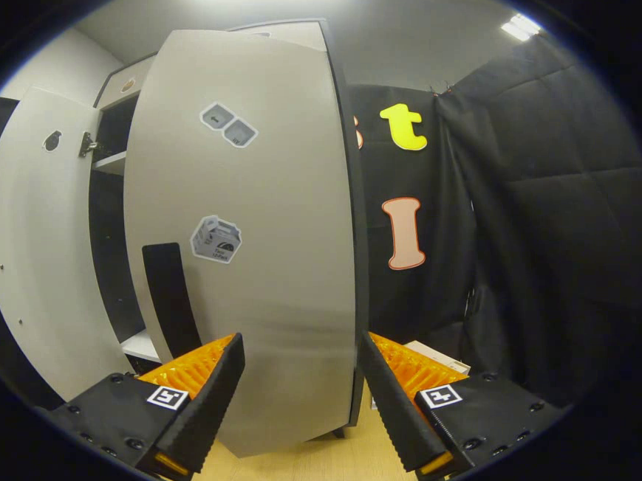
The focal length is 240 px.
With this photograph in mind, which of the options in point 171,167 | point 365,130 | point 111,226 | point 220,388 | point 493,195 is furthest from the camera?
point 365,130

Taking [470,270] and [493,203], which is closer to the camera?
[493,203]

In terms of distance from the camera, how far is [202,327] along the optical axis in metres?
0.249

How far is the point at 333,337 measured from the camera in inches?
10.94

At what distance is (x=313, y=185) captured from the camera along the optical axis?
257 mm

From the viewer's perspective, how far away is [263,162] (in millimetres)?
246

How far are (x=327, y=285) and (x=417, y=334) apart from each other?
865 millimetres

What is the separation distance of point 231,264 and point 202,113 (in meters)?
0.222

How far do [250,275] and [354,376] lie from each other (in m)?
0.230

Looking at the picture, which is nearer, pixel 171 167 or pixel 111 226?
pixel 171 167

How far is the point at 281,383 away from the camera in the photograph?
0.902 feet

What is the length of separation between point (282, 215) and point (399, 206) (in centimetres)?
69.3

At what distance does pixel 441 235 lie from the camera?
34.70 inches

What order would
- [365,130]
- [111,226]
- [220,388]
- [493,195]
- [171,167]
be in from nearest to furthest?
[220,388] < [171,167] < [111,226] < [493,195] < [365,130]

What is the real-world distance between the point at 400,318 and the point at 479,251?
1.486 feet

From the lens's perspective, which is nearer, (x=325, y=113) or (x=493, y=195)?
(x=325, y=113)

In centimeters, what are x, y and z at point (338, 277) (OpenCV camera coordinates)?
(2.1, 4.9, 27.2)

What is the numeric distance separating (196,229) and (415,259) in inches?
32.23

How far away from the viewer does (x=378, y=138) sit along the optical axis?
833mm

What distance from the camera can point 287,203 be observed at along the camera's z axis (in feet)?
0.834

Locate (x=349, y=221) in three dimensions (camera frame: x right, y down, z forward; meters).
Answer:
(0.033, -0.025, 0.269)

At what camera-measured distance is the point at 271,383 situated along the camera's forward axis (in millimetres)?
273

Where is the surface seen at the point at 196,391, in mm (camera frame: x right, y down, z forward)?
(-50, 72, 68)
